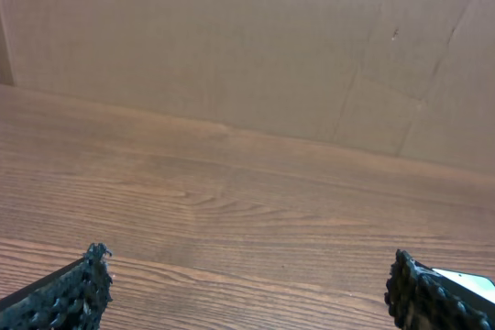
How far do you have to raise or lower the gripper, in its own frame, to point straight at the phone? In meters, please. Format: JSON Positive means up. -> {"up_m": -0.20}
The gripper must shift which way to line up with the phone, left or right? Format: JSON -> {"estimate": "right"}
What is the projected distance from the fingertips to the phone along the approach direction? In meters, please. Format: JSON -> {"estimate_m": 0.17}
